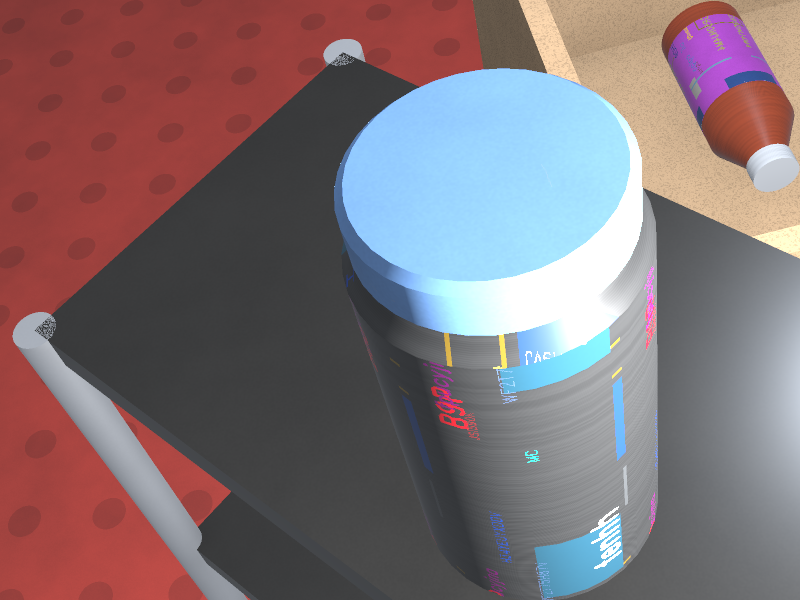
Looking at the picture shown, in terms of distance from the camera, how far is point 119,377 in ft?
1.200

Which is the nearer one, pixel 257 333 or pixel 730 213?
pixel 257 333

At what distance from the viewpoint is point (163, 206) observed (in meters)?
0.875

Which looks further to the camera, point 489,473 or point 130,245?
point 130,245

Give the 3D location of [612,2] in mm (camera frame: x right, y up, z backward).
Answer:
(155, 217, -857)

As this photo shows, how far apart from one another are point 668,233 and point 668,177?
0.456m

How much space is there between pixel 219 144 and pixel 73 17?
239 mm

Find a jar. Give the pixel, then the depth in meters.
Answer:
(511,322), 0.204 meters

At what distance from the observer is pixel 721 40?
0.791 m

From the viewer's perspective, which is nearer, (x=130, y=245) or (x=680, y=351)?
(x=680, y=351)

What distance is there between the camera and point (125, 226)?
87.0cm

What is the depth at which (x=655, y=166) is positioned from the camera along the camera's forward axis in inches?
31.89

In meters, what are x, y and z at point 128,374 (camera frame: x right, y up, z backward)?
(-0.085, -0.023, -0.366)

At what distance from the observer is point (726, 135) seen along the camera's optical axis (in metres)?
0.763

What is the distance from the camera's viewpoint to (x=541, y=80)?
0.736 ft

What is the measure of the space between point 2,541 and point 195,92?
1.301ft

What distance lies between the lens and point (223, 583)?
1.742ft

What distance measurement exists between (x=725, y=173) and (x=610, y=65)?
13.8 cm
